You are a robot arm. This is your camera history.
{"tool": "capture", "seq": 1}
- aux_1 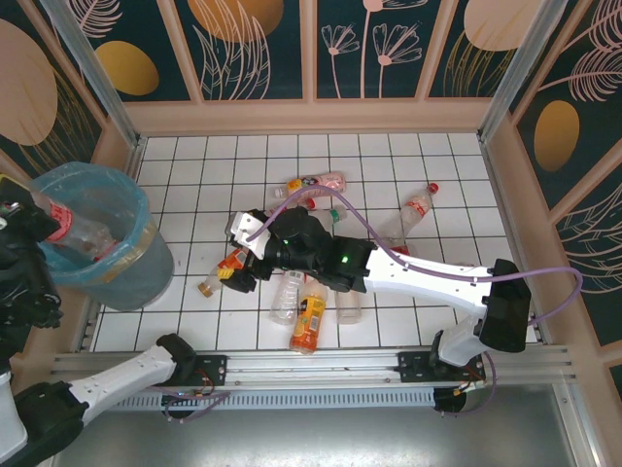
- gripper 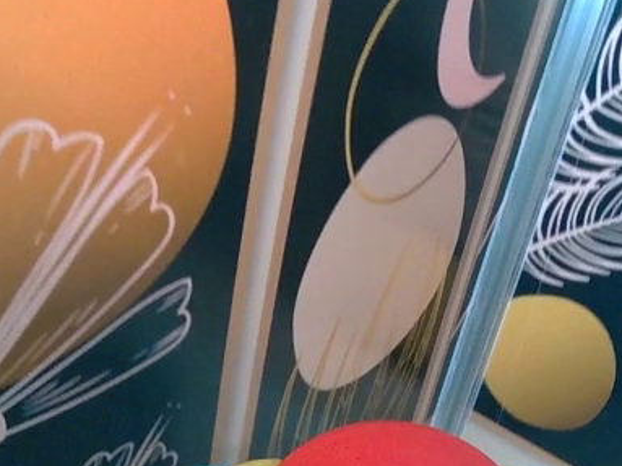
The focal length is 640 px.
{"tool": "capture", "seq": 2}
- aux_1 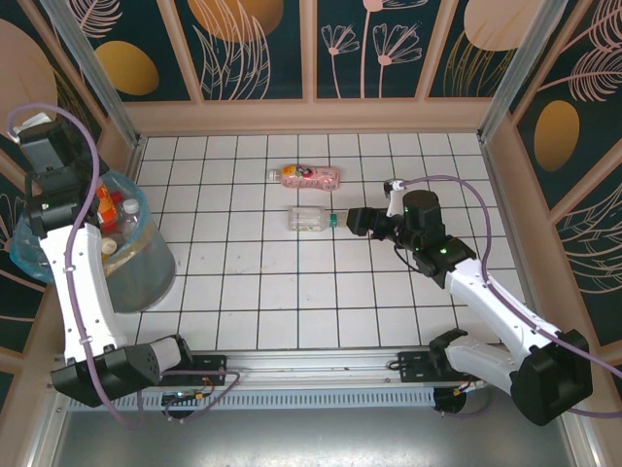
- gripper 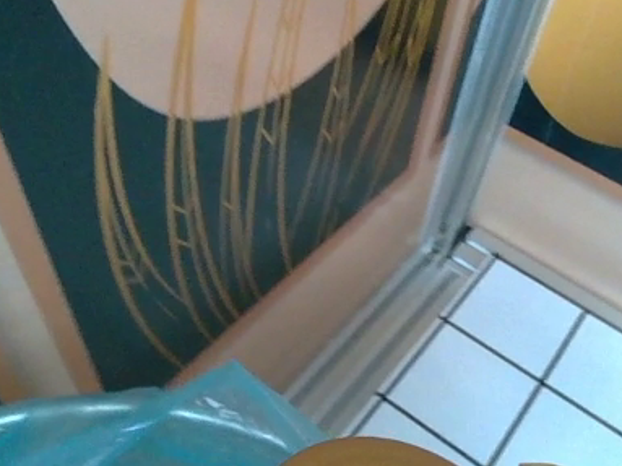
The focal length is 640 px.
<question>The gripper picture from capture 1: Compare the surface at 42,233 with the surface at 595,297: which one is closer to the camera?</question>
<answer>The closer one is the surface at 42,233.</answer>
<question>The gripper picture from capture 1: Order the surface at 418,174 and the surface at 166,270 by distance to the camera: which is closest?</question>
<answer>The surface at 166,270 is closer.</answer>
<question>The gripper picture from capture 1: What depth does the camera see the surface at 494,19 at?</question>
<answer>Around 53.2 cm.</answer>
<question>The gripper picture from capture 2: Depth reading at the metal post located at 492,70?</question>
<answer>Around 53.3 cm.</answer>
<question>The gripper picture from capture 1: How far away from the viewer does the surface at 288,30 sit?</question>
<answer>The depth is 34.9 cm.</answer>
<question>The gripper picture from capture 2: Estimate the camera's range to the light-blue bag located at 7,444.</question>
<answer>19.5 cm, roughly.</answer>
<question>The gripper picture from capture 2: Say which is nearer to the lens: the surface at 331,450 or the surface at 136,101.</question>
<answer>The surface at 331,450, I think.</answer>
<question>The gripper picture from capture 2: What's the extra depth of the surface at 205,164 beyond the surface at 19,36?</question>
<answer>I'd say 11.2 cm.</answer>
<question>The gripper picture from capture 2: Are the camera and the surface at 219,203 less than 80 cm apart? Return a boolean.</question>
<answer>True</answer>
